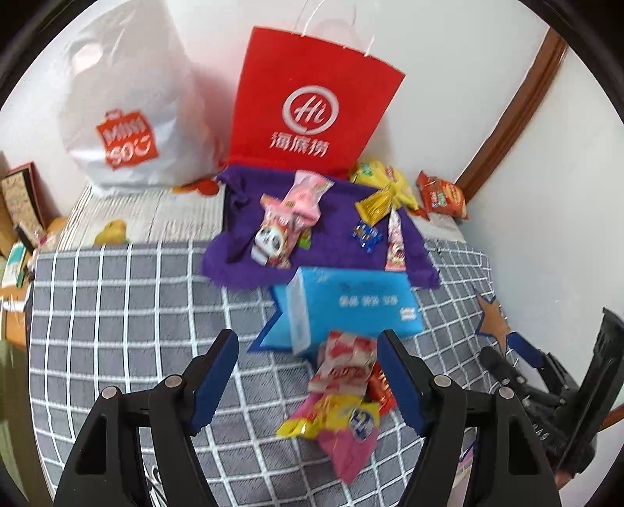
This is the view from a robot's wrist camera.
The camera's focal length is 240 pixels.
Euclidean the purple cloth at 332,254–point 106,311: 0.322 m
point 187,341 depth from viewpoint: 0.230 m
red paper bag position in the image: 312,101
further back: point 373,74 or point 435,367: point 435,367
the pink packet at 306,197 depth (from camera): 0.294 m
